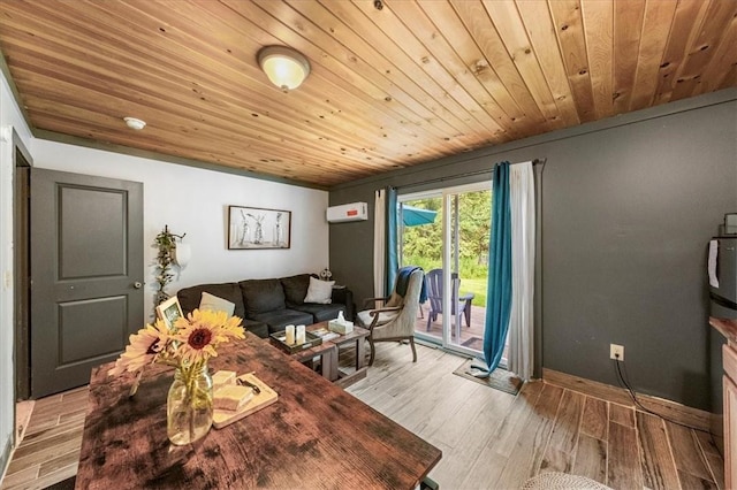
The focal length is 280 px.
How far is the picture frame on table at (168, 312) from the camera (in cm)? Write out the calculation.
Edges: (157, 317), (178, 299)
Actual span ≈ 12.2 cm
Apparent span = √((178 − 157)² + (317 − 299)²) = 28 px
Distance from the camera = focal length × actual span ÷ apparent span = 280 × 12.2 ÷ 28 = 122.0 cm
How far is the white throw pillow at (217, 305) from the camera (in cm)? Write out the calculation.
Edges: (200, 300), (235, 308)
Actual span ≈ 39.3 cm
Apparent span = √((235 − 200)² + (308 − 300)²) = 36 px
Distance from the camera = focal length × actual span ÷ apparent span = 280 × 39.3 ÷ 36 = 305.7 cm
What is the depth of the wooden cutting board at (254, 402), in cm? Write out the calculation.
Edges: (212, 424), (277, 393)
Actual span ≈ 25.0 cm
Apparent span = √((277 − 212)² + (424 − 393)²) = 72 px
Distance from the camera = focal length × actual span ÷ apparent span = 280 × 25.0 ÷ 72 = 97.2 cm
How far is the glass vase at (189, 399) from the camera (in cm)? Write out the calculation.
Edges: (189, 365), (189, 444)
Actual span ≈ 24.5 cm
Apparent span = 444 − 365 = 79 px
Distance from the camera = focal length × actual span ÷ apparent span = 280 × 24.5 ÷ 79 = 86.8 cm
